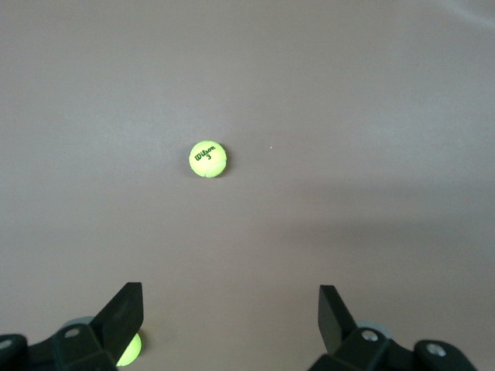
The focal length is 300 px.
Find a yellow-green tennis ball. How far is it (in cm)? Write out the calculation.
Position in the image: (209, 156)
Endpoints: (189, 159), (226, 159)
Apparent size = 226 - 189 = 37 px
Physical size ≈ 6.6 cm
Distance from the camera = focal length × physical size / apparent size = 300 × 6.6 / 37 = 53.5 cm
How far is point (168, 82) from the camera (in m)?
0.580
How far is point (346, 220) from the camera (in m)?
0.603
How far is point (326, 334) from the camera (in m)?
0.134
